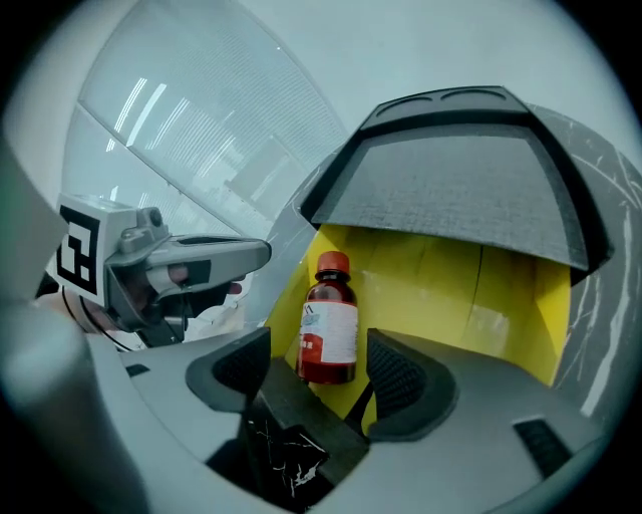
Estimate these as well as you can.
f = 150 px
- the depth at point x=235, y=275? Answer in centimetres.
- Close to 12.4 cm.
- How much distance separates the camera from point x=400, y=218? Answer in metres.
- It's 0.088 m away.
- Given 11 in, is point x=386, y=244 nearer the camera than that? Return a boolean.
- True
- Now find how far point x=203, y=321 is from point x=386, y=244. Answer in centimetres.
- That's roughly 255.0 cm.
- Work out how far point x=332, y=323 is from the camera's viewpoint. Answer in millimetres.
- It's roughly 98 mm from the lens.
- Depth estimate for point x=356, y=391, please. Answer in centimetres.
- About 9.7 cm from the camera.
